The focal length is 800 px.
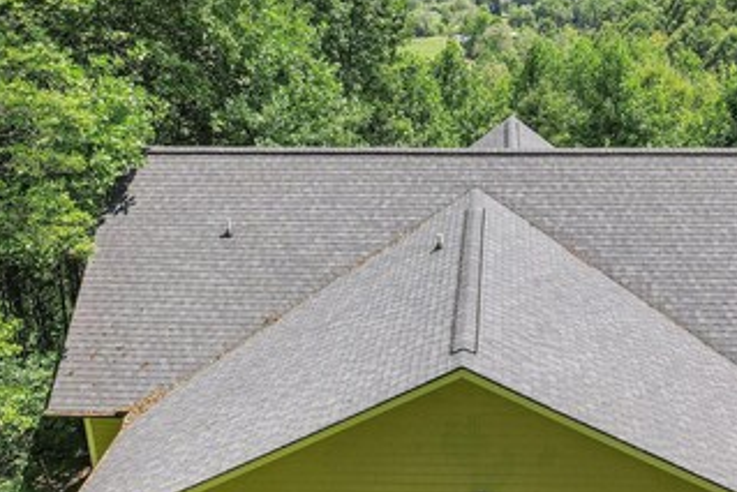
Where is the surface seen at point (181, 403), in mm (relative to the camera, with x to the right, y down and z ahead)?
(-2737, 2350, 12329)

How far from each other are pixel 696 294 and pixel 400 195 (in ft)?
18.7

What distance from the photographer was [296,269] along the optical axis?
47.7ft

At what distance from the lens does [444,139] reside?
36.8 meters

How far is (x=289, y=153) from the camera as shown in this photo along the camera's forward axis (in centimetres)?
1661

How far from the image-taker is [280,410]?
33.9ft

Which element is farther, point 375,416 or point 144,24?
point 144,24

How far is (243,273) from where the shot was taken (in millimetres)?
14562

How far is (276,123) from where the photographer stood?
894 inches

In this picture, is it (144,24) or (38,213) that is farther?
(144,24)

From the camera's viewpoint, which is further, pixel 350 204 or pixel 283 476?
pixel 350 204

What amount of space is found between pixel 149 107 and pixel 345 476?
12.4 meters

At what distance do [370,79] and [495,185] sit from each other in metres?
20.6

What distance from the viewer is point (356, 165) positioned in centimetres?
1604

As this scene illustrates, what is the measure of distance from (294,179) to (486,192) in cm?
377

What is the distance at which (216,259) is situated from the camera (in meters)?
14.8

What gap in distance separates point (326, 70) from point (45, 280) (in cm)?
1056

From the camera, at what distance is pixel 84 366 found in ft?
44.4

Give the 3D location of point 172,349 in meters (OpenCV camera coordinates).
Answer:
(-3.16, 1.71, 13.60)

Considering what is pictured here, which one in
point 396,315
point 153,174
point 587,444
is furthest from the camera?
point 153,174

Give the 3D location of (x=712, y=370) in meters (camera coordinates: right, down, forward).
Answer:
(5.21, 1.89, 11.55)

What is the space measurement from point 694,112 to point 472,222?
94.4 feet

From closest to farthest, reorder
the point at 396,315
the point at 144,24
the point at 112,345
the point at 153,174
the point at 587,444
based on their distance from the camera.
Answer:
the point at 587,444 → the point at 396,315 → the point at 112,345 → the point at 153,174 → the point at 144,24
